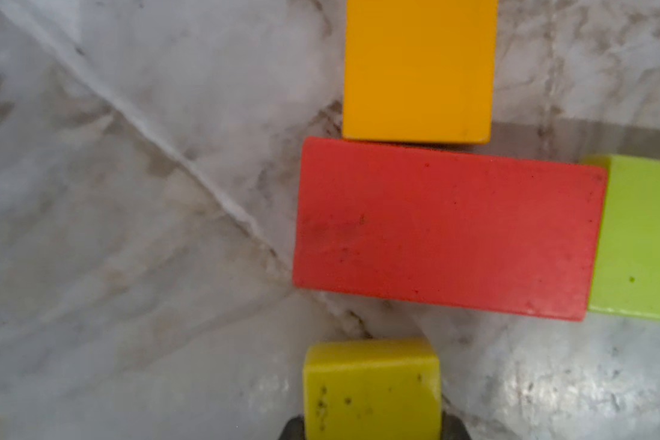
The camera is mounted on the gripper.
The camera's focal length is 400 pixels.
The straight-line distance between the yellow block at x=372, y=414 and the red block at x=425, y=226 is 3.7 centimetres.
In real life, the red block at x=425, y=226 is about 6.1 centimetres long.
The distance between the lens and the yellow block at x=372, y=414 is 8.2 centimetres.
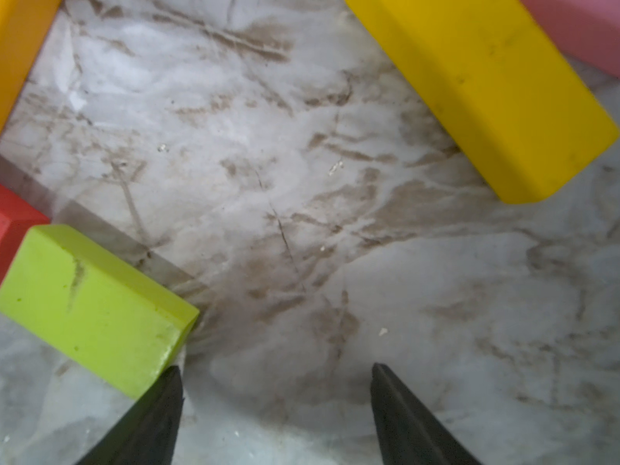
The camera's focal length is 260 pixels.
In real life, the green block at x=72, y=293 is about 5.8 centimetres long.
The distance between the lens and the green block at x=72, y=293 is 8.2 centimetres.
